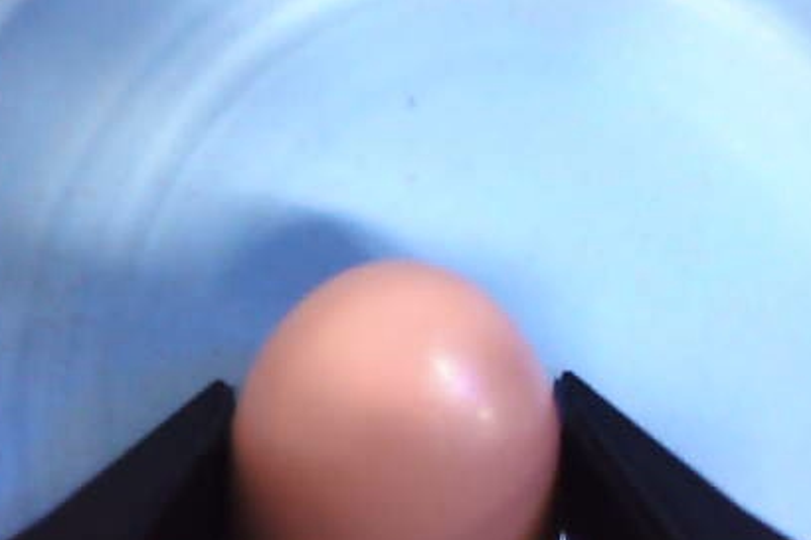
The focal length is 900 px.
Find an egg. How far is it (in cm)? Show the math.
Position in the image: (398, 475)
Edge pixels: (232, 460), (558, 460)
Size in the image = 558 - 232 = 326 px
True size ≈ 3.9 cm
Distance from the camera = focal length * true size / size in the image = 900 * 3.9 / 326 = 10.8 cm
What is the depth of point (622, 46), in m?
0.175
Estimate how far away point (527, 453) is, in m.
0.106
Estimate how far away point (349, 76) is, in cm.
17.0
